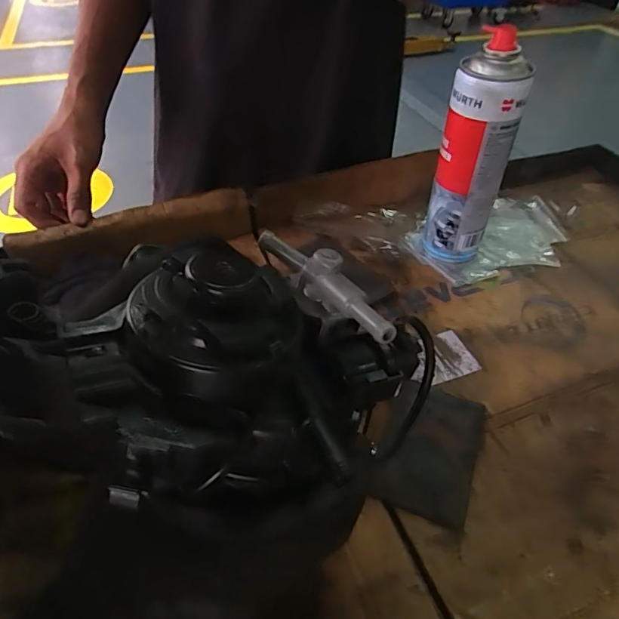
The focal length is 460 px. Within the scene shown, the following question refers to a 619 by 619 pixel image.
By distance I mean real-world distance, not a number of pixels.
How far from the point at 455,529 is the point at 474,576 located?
0.029m

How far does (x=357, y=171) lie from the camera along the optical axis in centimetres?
54.7

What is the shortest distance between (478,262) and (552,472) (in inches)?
9.79

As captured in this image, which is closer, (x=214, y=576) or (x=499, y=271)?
(x=214, y=576)

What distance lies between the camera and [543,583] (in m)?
0.281

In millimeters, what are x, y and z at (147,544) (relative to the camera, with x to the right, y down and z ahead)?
(-70, 102, 197)

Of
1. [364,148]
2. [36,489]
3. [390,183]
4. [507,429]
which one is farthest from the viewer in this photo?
[390,183]

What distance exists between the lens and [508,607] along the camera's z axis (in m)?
0.271

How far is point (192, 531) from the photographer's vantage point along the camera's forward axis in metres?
0.198

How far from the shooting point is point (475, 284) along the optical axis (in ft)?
1.621

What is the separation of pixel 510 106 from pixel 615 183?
0.381 m

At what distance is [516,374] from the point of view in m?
0.409

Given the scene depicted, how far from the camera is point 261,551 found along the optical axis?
19.3cm

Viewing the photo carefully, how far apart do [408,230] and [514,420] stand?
266mm

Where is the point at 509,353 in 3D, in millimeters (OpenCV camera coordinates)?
(187, 41, 427)

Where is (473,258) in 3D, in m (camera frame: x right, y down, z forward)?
(0.186, -0.058, 0.517)

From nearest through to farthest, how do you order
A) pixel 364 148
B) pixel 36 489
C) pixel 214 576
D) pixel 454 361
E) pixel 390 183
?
1. pixel 214 576
2. pixel 36 489
3. pixel 454 361
4. pixel 364 148
5. pixel 390 183

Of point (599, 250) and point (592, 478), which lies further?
point (599, 250)

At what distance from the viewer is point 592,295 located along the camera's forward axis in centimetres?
49.5

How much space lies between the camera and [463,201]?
464 mm

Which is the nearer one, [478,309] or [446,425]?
[446,425]

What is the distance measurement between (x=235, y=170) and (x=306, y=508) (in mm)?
478

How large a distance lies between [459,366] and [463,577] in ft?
0.592
